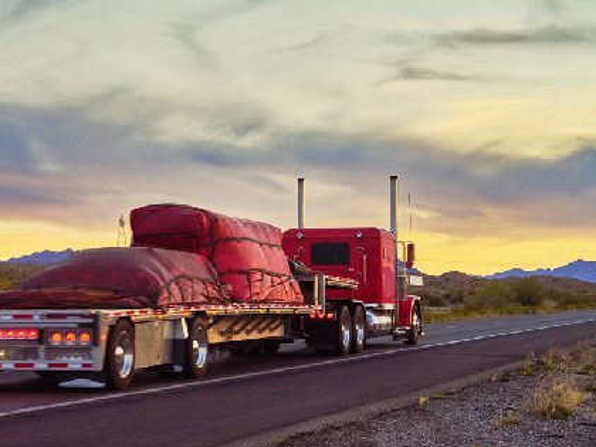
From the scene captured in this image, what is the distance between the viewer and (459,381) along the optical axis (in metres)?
18.8

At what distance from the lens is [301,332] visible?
24728 mm

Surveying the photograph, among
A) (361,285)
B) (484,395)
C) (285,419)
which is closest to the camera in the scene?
(285,419)

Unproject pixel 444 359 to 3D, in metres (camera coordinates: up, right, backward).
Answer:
(-3.10, 3.34, -24.13)

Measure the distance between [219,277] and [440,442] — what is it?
9256 mm

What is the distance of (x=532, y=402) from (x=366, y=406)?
7.85 ft

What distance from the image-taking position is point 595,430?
12615 millimetres

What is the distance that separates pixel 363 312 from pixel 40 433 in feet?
53.3

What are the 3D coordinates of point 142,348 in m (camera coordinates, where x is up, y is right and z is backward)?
(-1.95, -2.43, -16.66)

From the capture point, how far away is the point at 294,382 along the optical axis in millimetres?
17950

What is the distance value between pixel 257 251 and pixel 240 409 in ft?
26.3

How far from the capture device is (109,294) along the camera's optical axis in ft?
54.1

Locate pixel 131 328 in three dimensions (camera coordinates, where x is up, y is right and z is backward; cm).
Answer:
(-160, -254, -1628)

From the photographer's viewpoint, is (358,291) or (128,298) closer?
(128,298)

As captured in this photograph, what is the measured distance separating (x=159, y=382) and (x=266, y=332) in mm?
4895

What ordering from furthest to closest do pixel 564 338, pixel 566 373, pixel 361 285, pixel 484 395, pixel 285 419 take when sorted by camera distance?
pixel 564 338 → pixel 361 285 → pixel 566 373 → pixel 484 395 → pixel 285 419

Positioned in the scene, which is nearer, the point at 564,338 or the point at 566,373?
the point at 566,373

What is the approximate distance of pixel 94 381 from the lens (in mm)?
15657

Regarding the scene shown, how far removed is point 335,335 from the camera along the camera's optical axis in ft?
82.8

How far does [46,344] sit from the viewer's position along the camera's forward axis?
15360 mm

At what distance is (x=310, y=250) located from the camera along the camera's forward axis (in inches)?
1070

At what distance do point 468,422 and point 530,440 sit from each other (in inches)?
59.1

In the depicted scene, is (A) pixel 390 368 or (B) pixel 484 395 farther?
(A) pixel 390 368
